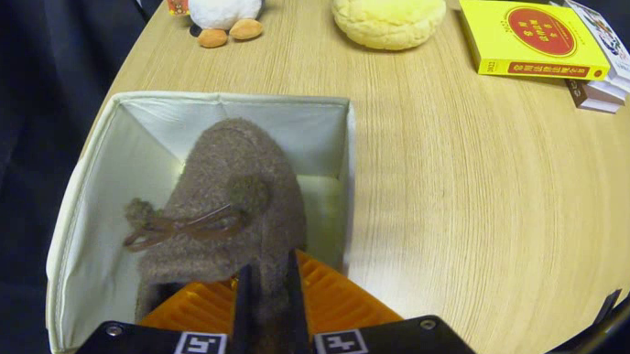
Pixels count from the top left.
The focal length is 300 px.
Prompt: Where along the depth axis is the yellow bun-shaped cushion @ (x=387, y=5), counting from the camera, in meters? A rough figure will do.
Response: Looks like 0.32 metres.

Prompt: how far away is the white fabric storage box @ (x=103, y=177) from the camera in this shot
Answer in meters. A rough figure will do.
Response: Its depth is about 0.20 metres.

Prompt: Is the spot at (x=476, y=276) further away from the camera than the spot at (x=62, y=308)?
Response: yes

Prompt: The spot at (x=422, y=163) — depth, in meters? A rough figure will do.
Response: About 0.36 metres.

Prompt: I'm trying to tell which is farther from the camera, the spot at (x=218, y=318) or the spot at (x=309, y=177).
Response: The spot at (x=309, y=177) is further.

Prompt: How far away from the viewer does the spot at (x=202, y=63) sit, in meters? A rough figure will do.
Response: Maybe 0.42 metres.

